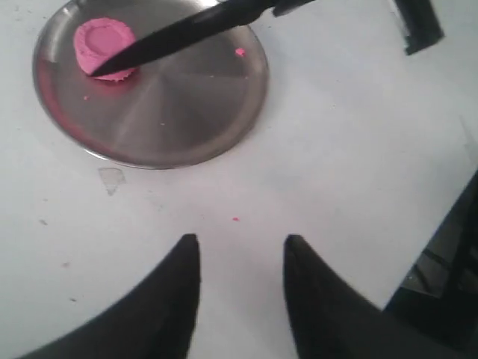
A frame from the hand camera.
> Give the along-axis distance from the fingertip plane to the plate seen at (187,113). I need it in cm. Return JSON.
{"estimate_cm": 31.1}
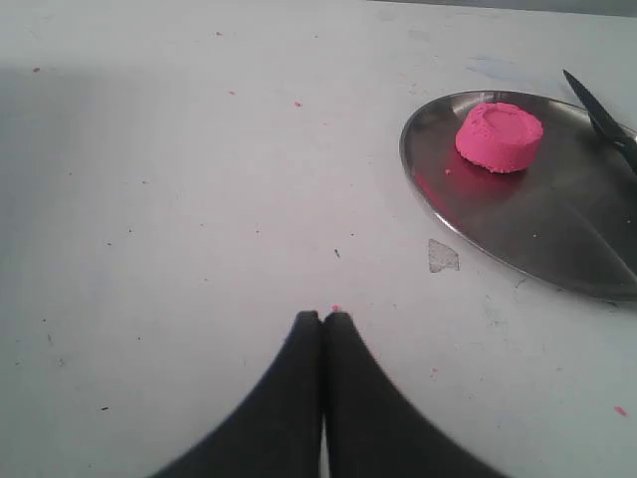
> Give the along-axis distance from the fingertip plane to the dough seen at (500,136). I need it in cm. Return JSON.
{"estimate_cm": 29.5}
